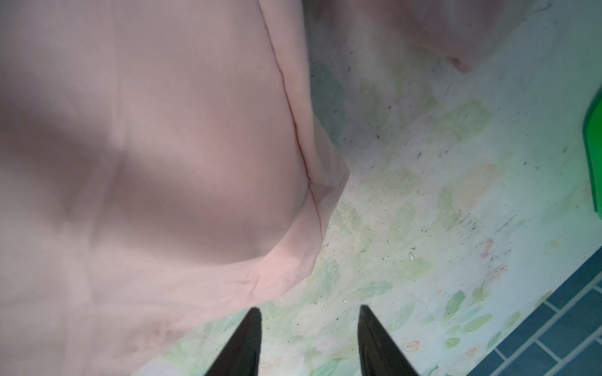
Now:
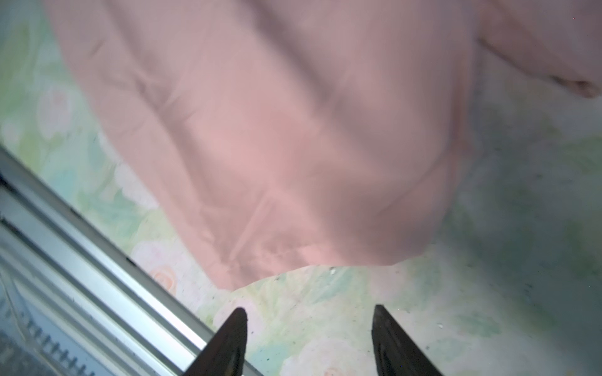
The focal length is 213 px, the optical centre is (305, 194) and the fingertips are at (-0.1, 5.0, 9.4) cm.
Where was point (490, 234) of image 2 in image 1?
[378, 220]
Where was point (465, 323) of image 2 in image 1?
[365, 292]
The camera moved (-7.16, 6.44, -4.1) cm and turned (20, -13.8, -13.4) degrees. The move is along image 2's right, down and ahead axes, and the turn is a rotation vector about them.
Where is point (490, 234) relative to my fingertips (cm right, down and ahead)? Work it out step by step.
Match in image 1: (378, 220)
Lens distortion: small
With the camera's turn undone = (378, 220) rotated by (-20, 13.8, 13.4) degrees = (437, 341)
Disparity in y = 341 - 234 = 107 px
Pixels from centre = 341 - 194 = 147 px
Depth = (focal length * move down - pixels from centre * move ahead) / disparity = (213 * 6.44 - 147 * (-4.1)) / 107 = (1371.72 - (-602.7)) / 107 = 1974.42 / 107 = 18.5 cm
Right of the camera ~ 16.1 cm
Down from the camera ~ 3.2 cm
Offset = (right, down, depth) - fingertips = (16.1, 3.2, 18.5) - (-0.1, 5.0, 9.4) = (16.2, -1.8, 9.1) cm
If I closed now, would that point be between the fingertips? no
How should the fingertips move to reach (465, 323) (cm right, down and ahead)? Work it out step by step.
Match in image 1: (365, 292)
Lens distortion: small
With the camera's turn undone = (365, 292) rotated by (-20, 13.8, 13.4) degrees = (408, 450)
Disparity in y = 450 - 323 = 127 px
Pixels from centre = 450 - 194 = 256 px
Depth = (focal length * move down - pixels from centre * move ahead) / disparity = (213 * 6.44 - 256 * (-4.1)) / 127 = (1371.72 - (-1049.6)) / 127 = 2421.32 / 127 = 19.1 cm
Right of the camera ~ 14.4 cm
Down from the camera ~ 10.9 cm
Offset = (right, down, depth) - fingertips = (14.4, 10.9, 19.1) - (-0.1, 5.0, 9.4) = (14.5, 5.9, 9.7) cm
If I closed now, would that point be between the fingertips? no
